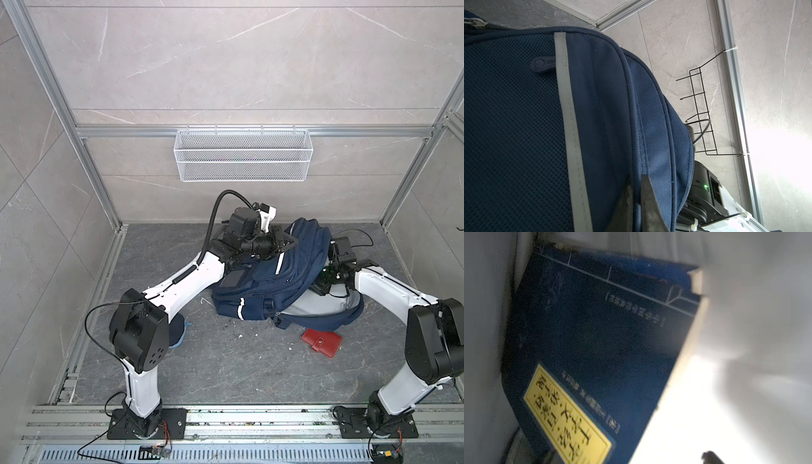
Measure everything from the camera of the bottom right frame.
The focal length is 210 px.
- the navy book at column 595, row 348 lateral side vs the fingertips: left
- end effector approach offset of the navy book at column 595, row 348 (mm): 55
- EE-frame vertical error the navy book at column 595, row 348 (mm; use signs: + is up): 24
